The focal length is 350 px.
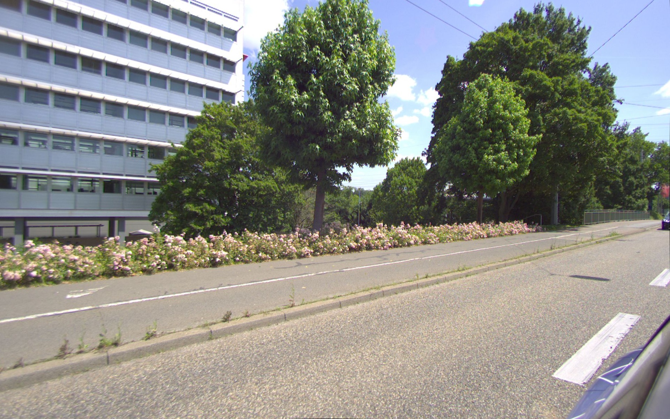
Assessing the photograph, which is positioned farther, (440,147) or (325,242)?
(440,147)

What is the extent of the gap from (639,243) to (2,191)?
4097 cm

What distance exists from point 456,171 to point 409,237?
7.92m

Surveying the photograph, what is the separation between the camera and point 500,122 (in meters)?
17.2

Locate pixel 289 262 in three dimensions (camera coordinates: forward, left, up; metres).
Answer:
(8.21, 0.98, -1.29)

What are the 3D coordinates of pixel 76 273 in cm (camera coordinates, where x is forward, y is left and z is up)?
(608, 445, -114)

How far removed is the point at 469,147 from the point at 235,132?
52.2 feet

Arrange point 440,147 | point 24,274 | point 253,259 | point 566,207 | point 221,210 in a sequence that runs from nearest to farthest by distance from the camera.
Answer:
point 24,274, point 253,259, point 440,147, point 221,210, point 566,207

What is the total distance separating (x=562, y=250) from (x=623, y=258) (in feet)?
6.09

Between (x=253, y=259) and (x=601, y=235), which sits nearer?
(x=253, y=259)

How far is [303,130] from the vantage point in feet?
32.1

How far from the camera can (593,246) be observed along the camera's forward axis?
1374 cm

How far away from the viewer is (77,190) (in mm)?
30161

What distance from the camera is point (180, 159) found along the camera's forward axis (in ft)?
68.2

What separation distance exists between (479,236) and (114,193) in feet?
103

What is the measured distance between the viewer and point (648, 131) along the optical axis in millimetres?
61728

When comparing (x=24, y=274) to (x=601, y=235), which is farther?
(x=601, y=235)

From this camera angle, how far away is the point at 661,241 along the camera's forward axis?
51.7 ft

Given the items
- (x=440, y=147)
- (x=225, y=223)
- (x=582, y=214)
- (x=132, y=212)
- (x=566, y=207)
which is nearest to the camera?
(x=440, y=147)

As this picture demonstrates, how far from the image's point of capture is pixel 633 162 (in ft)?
182

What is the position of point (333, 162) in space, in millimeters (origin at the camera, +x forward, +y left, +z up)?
(11042, -98, 1328)

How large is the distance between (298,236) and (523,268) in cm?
586

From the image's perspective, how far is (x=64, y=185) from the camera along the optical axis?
97.1 feet
